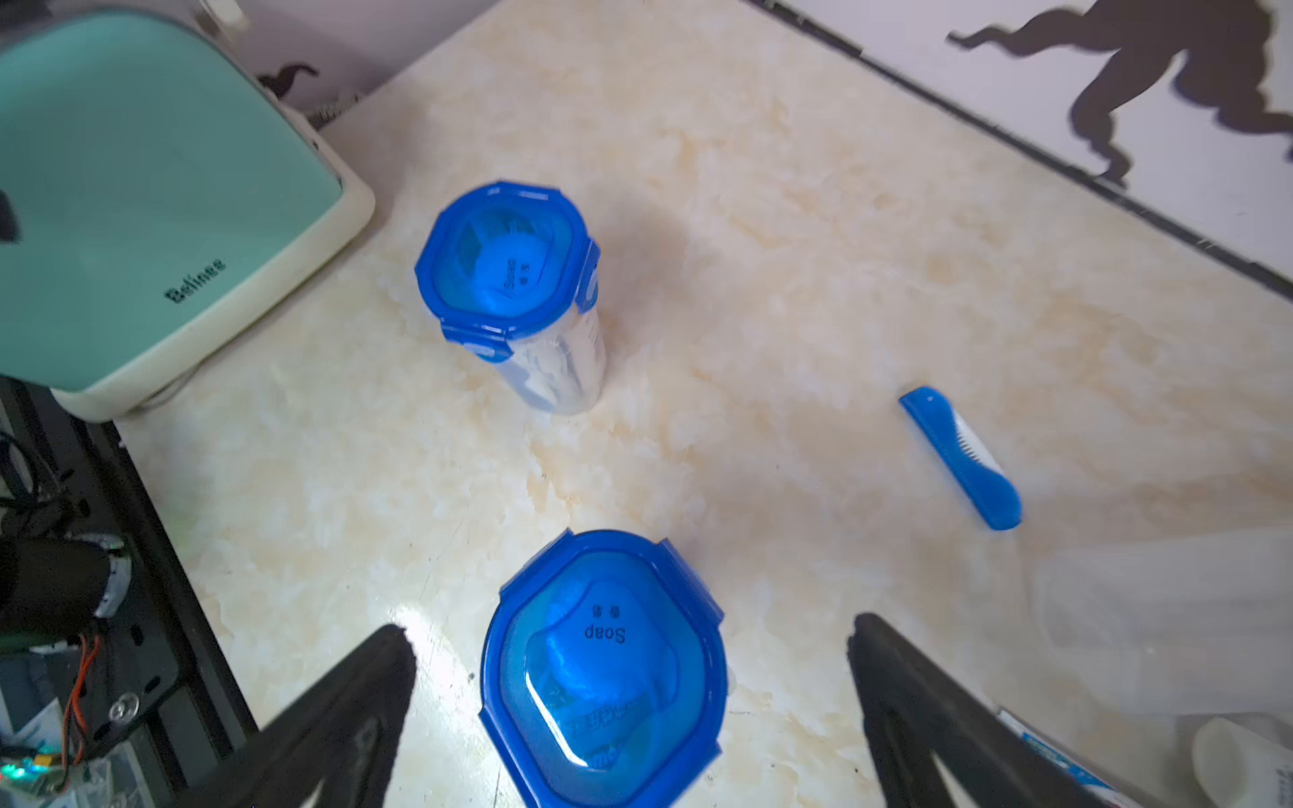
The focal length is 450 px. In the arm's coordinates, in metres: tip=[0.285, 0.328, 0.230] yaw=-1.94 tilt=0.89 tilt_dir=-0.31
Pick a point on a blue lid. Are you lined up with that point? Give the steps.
Blue lid: pixel (603, 666)
Where the gripper would land if lowered straight down: (647, 631)
Gap right in the image ≈ -0.015 m
Gap up in the image ≈ -0.010 m
Image right, in the arm's axes = (cos(yaw), sin(yaw)) = (cos(-1.94), sin(-1.94)) = (-0.361, -0.933)
Image up, in the arm's axes = (-sin(yaw), cos(yaw)) = (0.933, -0.361)
Move = gap right × image right + gap up × image up = -0.015 × (-0.361, -0.933) + (-0.010) × (0.933, -0.361) = (-0.004, 0.018) m
Goal = tip + move = (0.285, 0.328) + (-0.004, 0.018) = (0.281, 0.346) m
Length of the move = √((-0.004)² + 0.018²) = 0.018 m
Lined up (within 0.02 m)? 0.018 < 0.02, so yes
